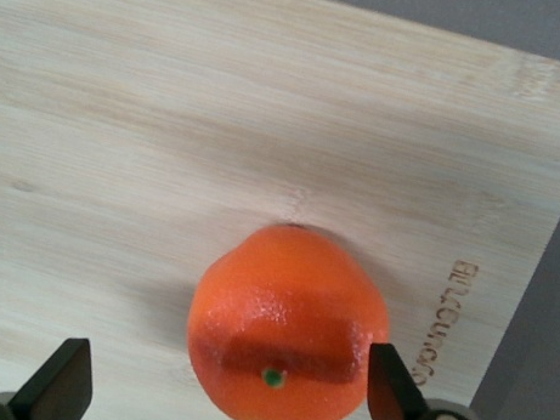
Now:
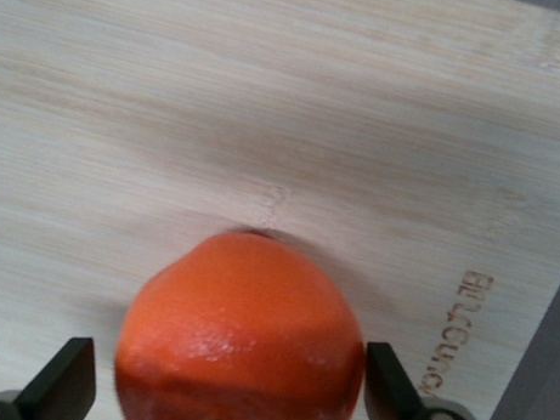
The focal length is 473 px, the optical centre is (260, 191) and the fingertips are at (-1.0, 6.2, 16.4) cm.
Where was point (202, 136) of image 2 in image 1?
[240, 147]
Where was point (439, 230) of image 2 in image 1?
[433, 226]
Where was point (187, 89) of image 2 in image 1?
[230, 109]
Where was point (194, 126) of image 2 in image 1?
[235, 139]
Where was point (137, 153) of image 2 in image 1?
[187, 160]
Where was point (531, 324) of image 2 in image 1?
[510, 306]
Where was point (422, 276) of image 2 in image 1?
[419, 264]
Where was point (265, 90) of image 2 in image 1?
[293, 111]
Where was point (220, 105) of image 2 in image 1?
[256, 122]
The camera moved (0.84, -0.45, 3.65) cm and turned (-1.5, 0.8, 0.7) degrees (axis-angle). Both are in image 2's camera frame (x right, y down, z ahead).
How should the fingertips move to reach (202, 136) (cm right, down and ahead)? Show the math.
Match in image 1: (240, 147)
Lens distortion: small
Corrected for the turn = (240, 147) rotated by (1.5, -0.8, -0.7) degrees = (233, 135)
Disparity in x = 233 - 202 = 31 px
Pixels from centre = 233 - 260 = -27 px
Depth = (focal length * move right - pixels from centre * move ahead) / disparity = (473 * 0.84 - (-27) * 3.65) / 31 = (397.32 - (-98.55)) / 31 = 495.87 / 31 = 16.0 cm
Right of the camera = (x - centre x) * depth / focal length = (202 - 260) * 16.0 / 473 = -2.0 cm
Down from the camera = (y - centre y) * depth / focal length = (136 - 191) * 16.0 / 473 = -1.9 cm
Offset = (right, down, depth) - fingertips = (-2.0, -1.9, 16.0) - (-1.0, 6.2, 16.4) = (-1.0, -8.1, -0.4) cm
Is that point where the fingertips would close? no
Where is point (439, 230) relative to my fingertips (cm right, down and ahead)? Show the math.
Match in image 1: (433, 226)
Lens distortion: small
Corrected for the turn = (433, 226) rotated by (1.5, -0.8, -0.7) degrees = (426, 211)
Disparity in y = 211 - 230 = -19 px
Pixels from centre = 211 - 191 = 20 px
Depth = (focal length * move down - pixels from centre * move ahead) / disparity = (473 * (-0.45) - 20 * 3.65) / (-19) = (-212.85 - 73) / (-19) = -285.85 / (-19) = 15.0 cm
Right of the camera = (x - centre x) * depth / focal length = (439 - 260) * 15.0 / 473 = 5.7 cm
Down from the camera = (y - centre y) * depth / focal length = (230 - 191) * 15.0 / 473 = 1.2 cm
Offset = (right, down, depth) - fingertips = (5.7, 1.2, 15.0) - (-1.0, 6.2, 16.4) = (6.7, -5.0, -1.4) cm
Is that point where the fingertips would close? no
